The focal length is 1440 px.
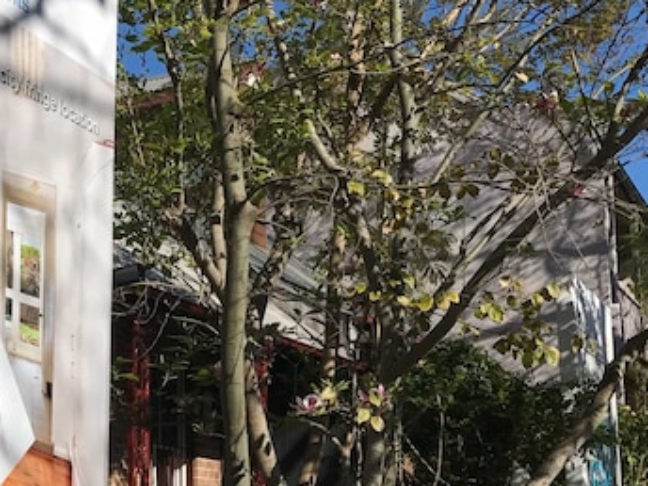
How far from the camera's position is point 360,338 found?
28.4 feet

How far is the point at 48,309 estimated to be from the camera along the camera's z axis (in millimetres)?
3288

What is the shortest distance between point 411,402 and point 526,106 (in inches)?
90.8

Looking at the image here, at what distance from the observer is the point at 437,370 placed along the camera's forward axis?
35.2 feet

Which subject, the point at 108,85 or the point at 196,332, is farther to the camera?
the point at 196,332

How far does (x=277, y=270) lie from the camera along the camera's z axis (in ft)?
28.2

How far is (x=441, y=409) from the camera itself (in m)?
10.5

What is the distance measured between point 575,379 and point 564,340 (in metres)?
0.79

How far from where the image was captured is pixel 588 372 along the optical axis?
1106 centimetres

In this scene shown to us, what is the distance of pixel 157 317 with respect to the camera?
11.0 m

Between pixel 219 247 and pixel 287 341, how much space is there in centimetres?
262

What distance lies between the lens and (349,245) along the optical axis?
8.66 metres

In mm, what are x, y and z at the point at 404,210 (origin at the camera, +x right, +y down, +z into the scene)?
(391, -164, 7211)

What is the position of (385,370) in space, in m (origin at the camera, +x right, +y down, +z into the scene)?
(0.31, 0.66, 7.56)

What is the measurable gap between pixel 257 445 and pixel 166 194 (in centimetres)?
149

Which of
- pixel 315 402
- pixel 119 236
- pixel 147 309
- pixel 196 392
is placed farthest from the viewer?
pixel 196 392

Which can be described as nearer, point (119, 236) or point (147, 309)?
point (119, 236)

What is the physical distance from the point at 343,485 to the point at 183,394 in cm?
250

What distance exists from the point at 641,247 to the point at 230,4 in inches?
126

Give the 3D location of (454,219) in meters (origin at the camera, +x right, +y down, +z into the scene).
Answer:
(0.75, -0.14, 8.49)

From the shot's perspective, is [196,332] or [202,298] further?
[196,332]

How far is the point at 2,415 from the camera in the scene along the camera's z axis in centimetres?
303

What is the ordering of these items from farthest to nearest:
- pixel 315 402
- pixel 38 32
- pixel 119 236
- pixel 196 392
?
pixel 196 392
pixel 119 236
pixel 315 402
pixel 38 32
